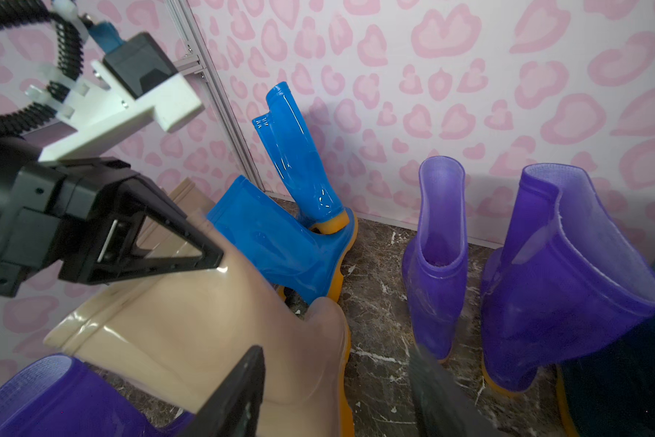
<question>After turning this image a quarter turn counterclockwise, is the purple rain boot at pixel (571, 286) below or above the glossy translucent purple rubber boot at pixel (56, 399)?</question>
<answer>Above.</answer>
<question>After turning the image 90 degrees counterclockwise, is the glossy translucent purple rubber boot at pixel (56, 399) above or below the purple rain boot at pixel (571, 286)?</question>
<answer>Below.</answer>
